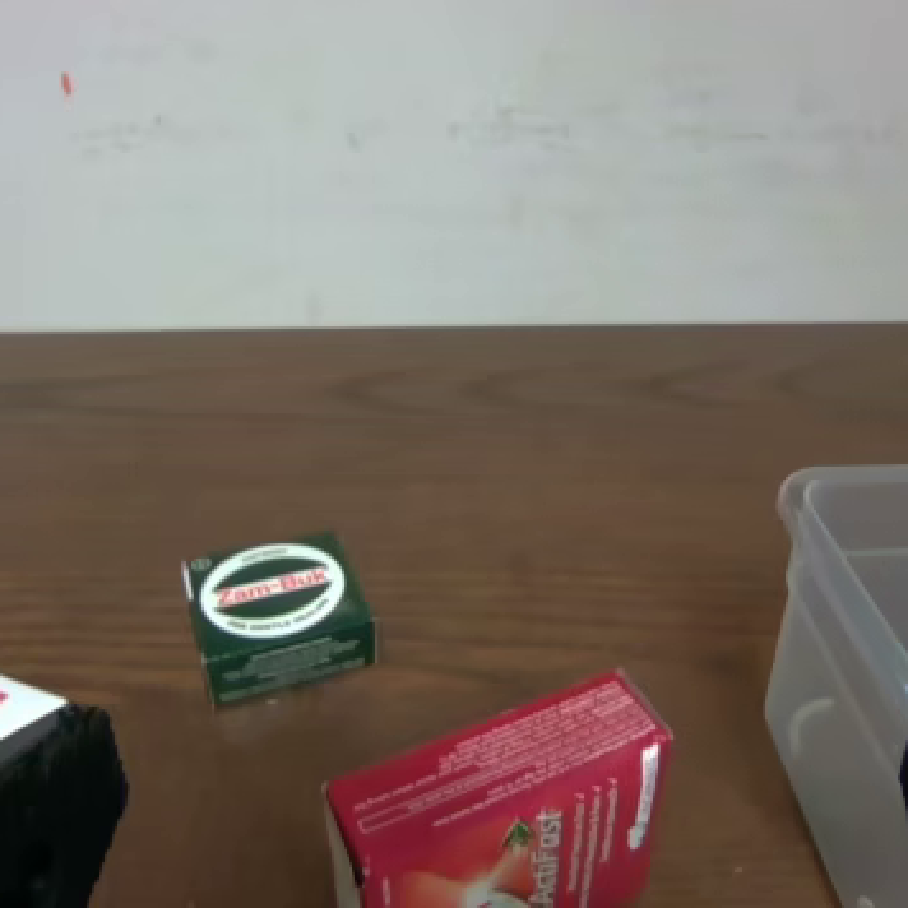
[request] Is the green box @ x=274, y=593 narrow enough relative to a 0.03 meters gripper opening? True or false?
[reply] false
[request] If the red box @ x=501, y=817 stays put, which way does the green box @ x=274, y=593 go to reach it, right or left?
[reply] right
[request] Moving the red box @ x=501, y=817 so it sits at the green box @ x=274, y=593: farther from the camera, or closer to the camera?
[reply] farther
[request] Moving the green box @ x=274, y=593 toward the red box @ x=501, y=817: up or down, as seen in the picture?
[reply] down
